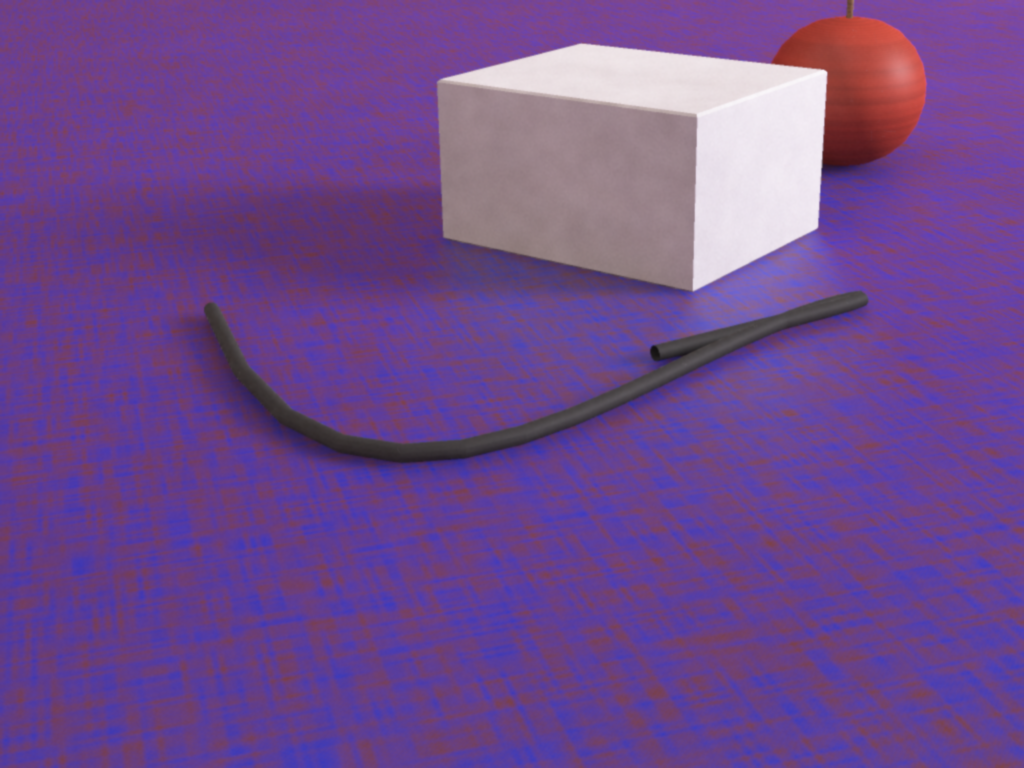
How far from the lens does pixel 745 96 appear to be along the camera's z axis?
1.476 ft

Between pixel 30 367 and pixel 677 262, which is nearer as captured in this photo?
pixel 30 367

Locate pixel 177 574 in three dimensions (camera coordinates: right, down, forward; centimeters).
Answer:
(-6.7, 3.8, 29.8)

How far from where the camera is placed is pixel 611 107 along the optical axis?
446 millimetres

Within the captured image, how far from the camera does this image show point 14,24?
973 millimetres

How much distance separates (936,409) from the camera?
365 millimetres

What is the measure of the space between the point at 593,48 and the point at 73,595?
0.313 m

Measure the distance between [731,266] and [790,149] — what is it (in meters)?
0.046

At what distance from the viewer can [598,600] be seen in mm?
285

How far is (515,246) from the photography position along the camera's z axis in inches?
19.16

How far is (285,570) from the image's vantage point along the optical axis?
29.8cm

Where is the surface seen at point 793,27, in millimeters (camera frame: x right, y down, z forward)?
(170, -215, 896)

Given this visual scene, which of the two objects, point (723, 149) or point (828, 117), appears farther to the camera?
point (828, 117)

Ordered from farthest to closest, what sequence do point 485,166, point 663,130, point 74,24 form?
point 74,24
point 485,166
point 663,130

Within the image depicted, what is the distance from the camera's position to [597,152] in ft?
1.490

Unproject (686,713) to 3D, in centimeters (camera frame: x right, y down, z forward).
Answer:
(2.9, 5.6, 25.0)

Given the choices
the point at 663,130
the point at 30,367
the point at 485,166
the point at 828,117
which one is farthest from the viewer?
the point at 828,117

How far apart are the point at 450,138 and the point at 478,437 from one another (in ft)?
0.568

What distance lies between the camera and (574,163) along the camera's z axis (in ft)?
1.512

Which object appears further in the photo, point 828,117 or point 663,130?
point 828,117

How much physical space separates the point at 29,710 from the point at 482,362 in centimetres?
17.5

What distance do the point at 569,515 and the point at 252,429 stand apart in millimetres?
90

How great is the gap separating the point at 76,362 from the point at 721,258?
19.4 centimetres
